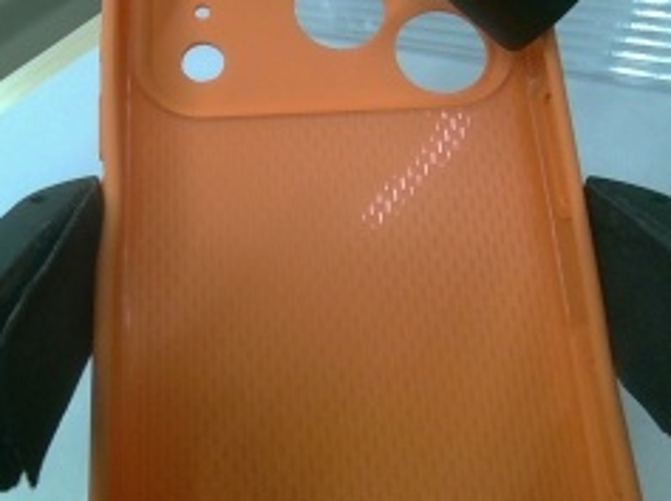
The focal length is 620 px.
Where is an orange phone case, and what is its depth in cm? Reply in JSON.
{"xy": [352, 355], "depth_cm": 8.8}
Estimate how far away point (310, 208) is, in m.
0.093
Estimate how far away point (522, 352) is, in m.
0.088
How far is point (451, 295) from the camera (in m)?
0.090
